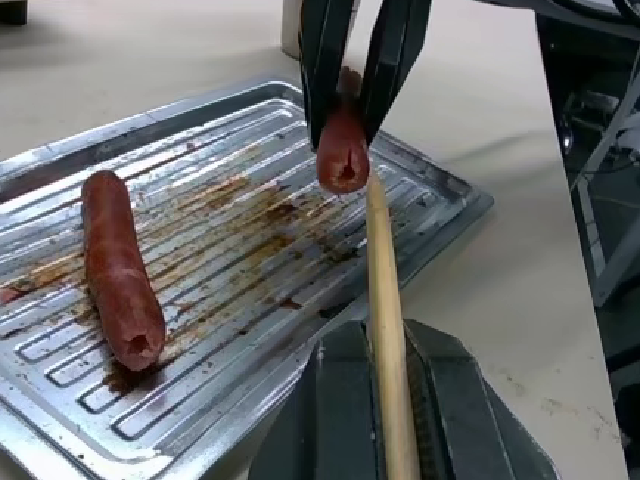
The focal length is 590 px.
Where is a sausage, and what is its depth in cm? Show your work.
Location: (121, 288)
Endpoints: (87, 280), (142, 264)
Apparent size = √((142 - 87)² + (280 - 264)²) = 57 px
Real size ≈ 1.7 cm
Depth = focal length × real size / apparent size = 590 × 1.7 / 57 = 17.6 cm
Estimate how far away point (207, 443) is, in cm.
15.0
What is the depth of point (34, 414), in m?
0.148
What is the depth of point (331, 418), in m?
0.069
